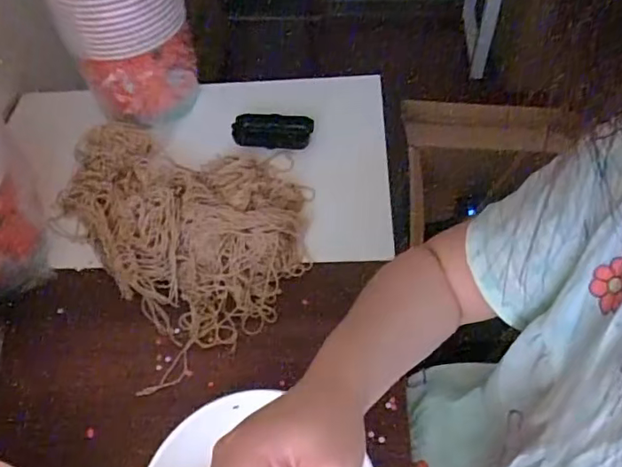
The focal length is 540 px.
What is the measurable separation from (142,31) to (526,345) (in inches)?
25.52

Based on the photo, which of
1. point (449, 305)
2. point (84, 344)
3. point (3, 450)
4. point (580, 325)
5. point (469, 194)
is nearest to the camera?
point (580, 325)

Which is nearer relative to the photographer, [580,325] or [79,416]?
[580,325]

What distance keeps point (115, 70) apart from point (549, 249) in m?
0.591

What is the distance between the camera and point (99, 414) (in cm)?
54.6

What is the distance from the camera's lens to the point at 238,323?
0.594 meters

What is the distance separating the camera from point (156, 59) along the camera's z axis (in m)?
0.725

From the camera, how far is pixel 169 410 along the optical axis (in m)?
0.554

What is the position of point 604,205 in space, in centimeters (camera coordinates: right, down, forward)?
(16.3, -1.5, 30.1)

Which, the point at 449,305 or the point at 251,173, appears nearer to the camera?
the point at 449,305

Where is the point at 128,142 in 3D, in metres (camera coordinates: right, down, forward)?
(-0.242, -0.120, 0.719)

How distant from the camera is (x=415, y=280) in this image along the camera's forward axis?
0.423 m

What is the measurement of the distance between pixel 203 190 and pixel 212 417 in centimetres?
32.9

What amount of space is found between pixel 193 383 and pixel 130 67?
0.419 meters

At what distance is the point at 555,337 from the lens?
1.129ft

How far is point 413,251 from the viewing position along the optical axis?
447 millimetres

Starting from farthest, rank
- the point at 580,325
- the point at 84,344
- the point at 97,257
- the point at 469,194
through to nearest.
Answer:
the point at 469,194
the point at 97,257
the point at 84,344
the point at 580,325

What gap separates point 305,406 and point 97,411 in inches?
14.55

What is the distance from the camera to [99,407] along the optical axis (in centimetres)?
54.8

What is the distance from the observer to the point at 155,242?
62.2 cm

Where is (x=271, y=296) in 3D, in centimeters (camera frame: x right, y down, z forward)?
(-4.5, 7.1, 61.0)

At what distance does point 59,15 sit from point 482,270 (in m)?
0.636

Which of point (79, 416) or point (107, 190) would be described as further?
point (107, 190)
